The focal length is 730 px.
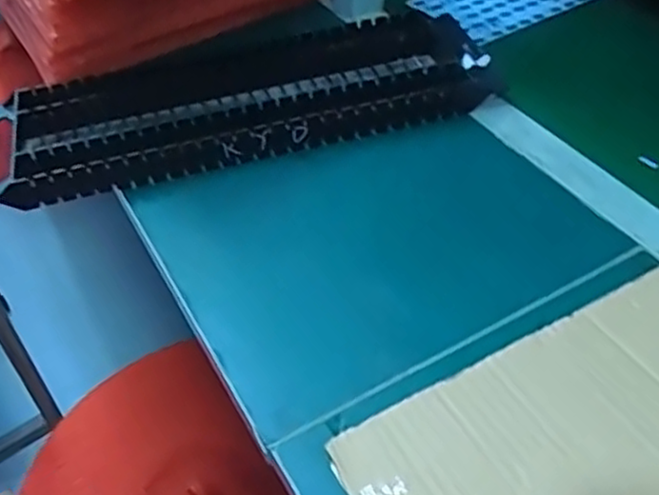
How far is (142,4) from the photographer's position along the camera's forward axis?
2.166 ft

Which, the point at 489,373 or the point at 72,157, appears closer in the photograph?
the point at 489,373

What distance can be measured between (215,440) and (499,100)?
63.0cm

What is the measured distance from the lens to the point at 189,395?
1.056 m

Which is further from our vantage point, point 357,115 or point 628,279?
point 357,115

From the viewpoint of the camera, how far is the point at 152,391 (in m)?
1.076

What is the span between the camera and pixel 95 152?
0.592 metres

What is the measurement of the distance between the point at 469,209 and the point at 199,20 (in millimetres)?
350

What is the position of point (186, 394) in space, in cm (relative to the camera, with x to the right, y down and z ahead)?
(-20.8, 21.3, 105.8)

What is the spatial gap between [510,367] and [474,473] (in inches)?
2.82

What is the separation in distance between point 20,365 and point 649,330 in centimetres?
87.6

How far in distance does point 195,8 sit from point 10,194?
273mm

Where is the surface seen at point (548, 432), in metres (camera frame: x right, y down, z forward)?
(0.129, 0.109, 0.450)

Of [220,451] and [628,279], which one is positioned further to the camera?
[220,451]

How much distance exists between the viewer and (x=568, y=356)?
47.2 centimetres

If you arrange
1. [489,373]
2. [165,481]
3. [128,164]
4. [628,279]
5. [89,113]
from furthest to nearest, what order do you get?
[165,481]
[89,113]
[128,164]
[628,279]
[489,373]

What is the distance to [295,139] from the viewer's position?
613mm

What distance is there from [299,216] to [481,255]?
5.85 inches

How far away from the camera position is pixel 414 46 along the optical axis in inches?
27.73

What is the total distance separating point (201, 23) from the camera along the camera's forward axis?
740 millimetres

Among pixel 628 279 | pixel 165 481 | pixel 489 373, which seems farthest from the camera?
pixel 165 481

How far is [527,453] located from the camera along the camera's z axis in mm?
444

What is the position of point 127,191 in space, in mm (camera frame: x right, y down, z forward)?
(-167, -46, 591)
